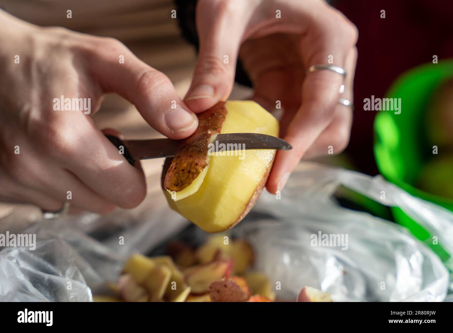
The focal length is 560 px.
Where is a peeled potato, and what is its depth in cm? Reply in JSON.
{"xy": [221, 172], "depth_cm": 26.9}
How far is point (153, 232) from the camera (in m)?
0.400
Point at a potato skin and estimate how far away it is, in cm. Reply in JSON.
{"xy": [195, 150], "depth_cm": 26.5}
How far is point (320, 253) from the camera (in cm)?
35.5
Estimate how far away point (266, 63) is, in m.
0.404
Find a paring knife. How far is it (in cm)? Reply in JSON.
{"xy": [173, 145], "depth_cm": 28.5}
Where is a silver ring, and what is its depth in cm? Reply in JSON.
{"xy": [328, 68], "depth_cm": 32.6}
